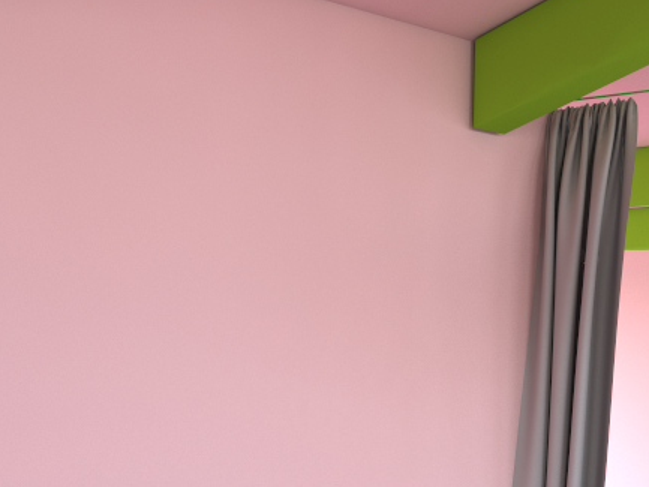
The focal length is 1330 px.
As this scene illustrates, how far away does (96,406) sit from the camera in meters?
3.26

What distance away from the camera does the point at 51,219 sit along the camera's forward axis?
126 inches

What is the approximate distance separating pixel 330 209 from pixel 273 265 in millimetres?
263

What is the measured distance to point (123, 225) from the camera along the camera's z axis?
334 cm

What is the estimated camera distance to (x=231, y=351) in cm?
353

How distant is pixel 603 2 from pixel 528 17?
279 millimetres

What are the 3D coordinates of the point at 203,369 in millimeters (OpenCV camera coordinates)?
(-309, 325, 3467)

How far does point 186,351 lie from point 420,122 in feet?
3.55

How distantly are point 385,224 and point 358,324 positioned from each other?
0.31m

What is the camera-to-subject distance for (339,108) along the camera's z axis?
382 centimetres

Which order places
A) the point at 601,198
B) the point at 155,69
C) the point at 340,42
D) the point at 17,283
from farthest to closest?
the point at 601,198 > the point at 340,42 > the point at 155,69 > the point at 17,283

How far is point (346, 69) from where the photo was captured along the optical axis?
12.6 ft

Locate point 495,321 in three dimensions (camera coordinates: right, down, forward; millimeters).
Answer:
(545, 247, 4224)

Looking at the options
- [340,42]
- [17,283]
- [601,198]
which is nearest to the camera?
[17,283]

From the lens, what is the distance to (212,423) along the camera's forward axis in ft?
11.4

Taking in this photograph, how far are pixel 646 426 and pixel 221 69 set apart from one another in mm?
6502

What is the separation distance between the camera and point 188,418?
11.2 feet

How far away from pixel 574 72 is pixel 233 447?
146cm

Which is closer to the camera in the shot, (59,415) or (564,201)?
(59,415)

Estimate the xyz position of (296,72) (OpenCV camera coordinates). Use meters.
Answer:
(-0.07, -0.46, 3.72)

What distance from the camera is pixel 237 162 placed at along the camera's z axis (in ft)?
11.7

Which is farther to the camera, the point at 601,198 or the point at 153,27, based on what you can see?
the point at 601,198

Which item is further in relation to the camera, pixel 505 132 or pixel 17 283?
pixel 505 132
